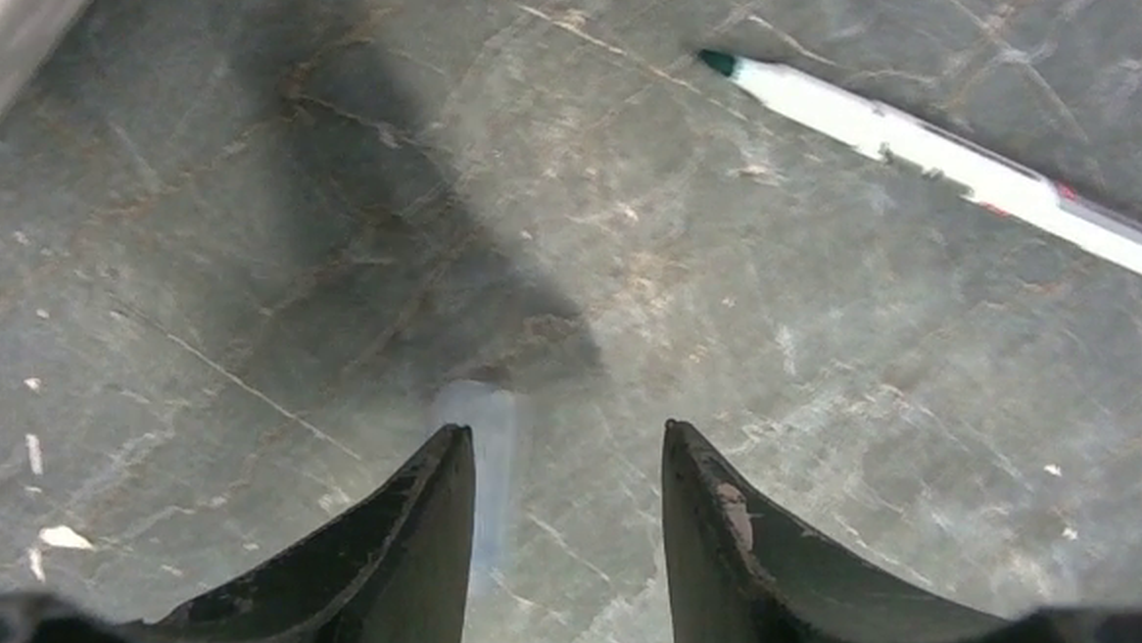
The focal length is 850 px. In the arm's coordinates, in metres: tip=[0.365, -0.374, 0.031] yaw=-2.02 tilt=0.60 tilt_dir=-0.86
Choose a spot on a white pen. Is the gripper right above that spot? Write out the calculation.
White pen: at (884, 134)
Going straight down, the gripper lands at: (542, 399)
Offset right in the image ≈ 0.064 m
Offset up in the image ≈ 0.050 m
Image right, in the arm's axes = (cos(yaw), sin(yaw)) = (cos(-2.02), sin(-2.02)) = (-0.434, -0.901)
Image up, in the arm's axes = (-sin(yaw), cos(yaw)) = (0.901, -0.434)
Move = offset right × image right + offset up × image up = 0.064 × (-0.434, -0.901) + 0.050 × (0.901, -0.434) = (0.017, -0.079) m
Target = tip + move = (0.365, -0.374) + (0.017, -0.079) = (0.382, -0.453) m
Distance to move = √(0.017² + (-0.079)²) = 0.081 m
Lined up (within 0.02 m)? 0.081 ≥ 0.02, so no
